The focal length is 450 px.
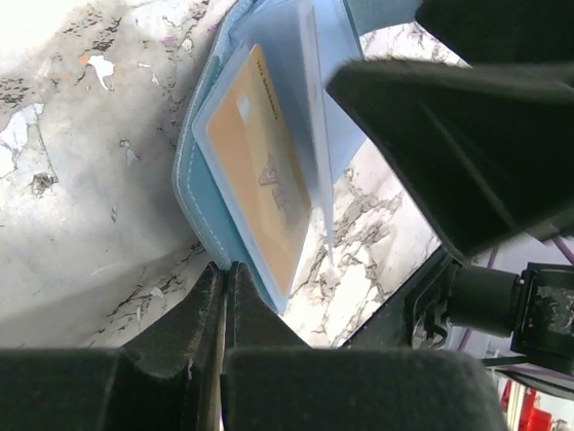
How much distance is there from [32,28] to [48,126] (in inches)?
0.96

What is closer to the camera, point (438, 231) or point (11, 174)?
point (11, 174)

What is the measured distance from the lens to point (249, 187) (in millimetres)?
146

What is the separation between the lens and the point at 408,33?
0.303 metres

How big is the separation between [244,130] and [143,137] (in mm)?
33

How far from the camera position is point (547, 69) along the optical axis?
12.4 cm

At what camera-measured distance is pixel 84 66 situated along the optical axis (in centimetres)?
12.0

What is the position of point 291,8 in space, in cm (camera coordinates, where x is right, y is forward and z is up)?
(0.1, 15.8, 7.3)

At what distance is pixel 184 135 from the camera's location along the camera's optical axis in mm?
123

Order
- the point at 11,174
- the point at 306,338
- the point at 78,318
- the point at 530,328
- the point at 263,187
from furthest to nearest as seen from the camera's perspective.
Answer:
the point at 530,328, the point at 306,338, the point at 263,187, the point at 78,318, the point at 11,174

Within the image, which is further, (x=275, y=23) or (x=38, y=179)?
(x=275, y=23)

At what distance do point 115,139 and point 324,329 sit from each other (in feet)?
0.592

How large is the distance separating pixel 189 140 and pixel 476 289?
0.376 metres

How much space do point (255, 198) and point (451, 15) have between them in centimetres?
13.2

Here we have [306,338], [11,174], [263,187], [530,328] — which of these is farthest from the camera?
[530,328]

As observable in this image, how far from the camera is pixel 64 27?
11.3 centimetres

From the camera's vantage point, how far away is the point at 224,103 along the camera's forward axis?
133 millimetres

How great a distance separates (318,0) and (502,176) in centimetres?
10.5

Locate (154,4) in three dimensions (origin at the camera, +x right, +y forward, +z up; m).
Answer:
(-0.042, 0.136, 0.066)

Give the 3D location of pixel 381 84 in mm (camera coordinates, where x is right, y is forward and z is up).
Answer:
(31, 153, 44)

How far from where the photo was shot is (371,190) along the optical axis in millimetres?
292

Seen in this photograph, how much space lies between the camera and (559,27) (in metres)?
0.186

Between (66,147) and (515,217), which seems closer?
(66,147)
